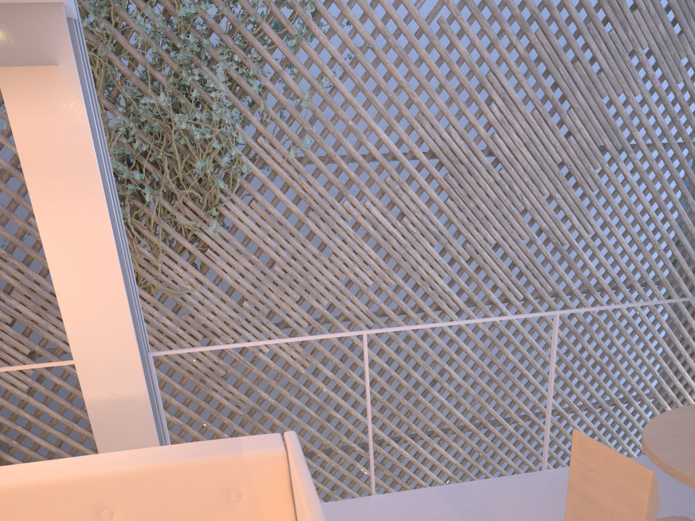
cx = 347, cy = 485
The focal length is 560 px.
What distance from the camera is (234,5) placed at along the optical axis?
2.38 meters

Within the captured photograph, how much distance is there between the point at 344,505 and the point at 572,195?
262 cm

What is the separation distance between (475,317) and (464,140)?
90 centimetres

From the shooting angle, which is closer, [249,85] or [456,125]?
[249,85]

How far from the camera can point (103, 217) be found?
3.96 feet

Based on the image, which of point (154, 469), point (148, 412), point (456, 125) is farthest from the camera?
point (456, 125)

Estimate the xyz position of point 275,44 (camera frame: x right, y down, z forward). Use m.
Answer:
(-0.32, -1.98, 2.50)

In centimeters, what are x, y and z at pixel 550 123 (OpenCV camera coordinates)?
(108, -193, 298)

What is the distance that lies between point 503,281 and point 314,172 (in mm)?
1223

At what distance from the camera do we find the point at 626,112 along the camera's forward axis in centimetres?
308

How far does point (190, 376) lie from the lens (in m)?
2.91

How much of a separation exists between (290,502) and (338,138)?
92.3 inches

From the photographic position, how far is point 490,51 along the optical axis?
2.82 metres

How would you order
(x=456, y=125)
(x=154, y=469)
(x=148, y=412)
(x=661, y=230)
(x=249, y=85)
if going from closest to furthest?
(x=154, y=469) → (x=148, y=412) → (x=249, y=85) → (x=456, y=125) → (x=661, y=230)

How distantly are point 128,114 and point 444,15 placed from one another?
2.50 metres

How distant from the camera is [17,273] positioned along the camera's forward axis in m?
2.52

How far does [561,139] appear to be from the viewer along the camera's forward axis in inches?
119

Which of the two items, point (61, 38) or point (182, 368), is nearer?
point (61, 38)

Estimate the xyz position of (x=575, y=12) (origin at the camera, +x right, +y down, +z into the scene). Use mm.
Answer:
(1146, -2378, 2810)

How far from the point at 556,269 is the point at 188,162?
212 centimetres

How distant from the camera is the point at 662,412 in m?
4.15

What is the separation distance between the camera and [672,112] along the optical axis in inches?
125

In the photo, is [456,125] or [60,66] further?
[456,125]
